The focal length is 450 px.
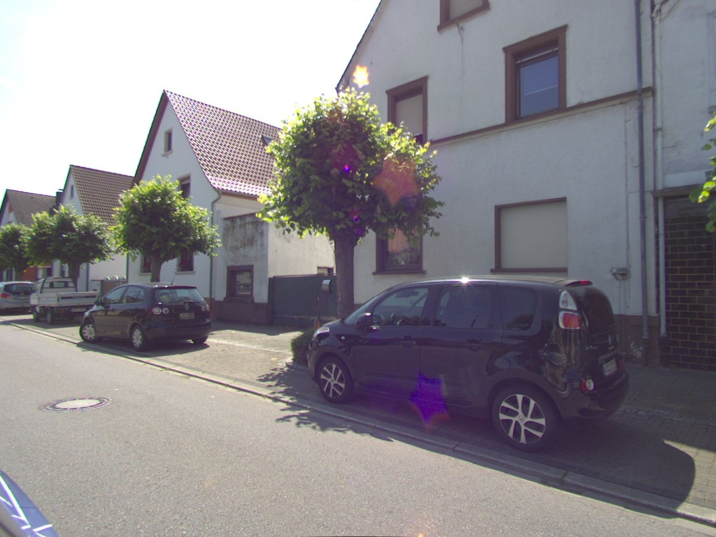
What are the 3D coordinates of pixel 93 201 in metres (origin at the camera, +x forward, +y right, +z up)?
(30.19, -17.84, 4.41)

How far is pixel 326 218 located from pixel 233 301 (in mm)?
9454

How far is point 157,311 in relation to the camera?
1021 centimetres

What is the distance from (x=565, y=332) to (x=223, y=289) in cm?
1552

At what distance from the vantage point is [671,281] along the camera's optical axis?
26.0ft

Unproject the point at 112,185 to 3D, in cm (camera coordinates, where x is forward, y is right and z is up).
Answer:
(3251, -1780, 586)

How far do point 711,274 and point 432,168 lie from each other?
517cm

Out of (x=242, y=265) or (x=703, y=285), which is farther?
(x=242, y=265)

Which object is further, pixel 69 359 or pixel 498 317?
pixel 69 359

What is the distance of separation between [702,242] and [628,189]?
1514 mm

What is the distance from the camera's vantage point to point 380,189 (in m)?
8.14

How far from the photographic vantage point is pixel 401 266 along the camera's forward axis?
12.1 metres

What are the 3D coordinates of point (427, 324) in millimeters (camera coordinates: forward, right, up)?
(4874, 762, -589)

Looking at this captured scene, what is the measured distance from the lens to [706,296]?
7.61 metres

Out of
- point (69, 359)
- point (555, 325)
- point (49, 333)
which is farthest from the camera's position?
point (49, 333)

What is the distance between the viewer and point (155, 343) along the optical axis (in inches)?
400

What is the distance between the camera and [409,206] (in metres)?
8.19

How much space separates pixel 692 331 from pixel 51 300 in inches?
763

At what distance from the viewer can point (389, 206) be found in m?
8.12

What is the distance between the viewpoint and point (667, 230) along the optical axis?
26.1 ft

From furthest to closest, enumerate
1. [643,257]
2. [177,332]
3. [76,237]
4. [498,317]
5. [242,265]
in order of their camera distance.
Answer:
[76,237] > [242,265] > [177,332] > [643,257] > [498,317]

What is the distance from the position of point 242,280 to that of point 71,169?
73.7ft

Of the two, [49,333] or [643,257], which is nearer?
[643,257]
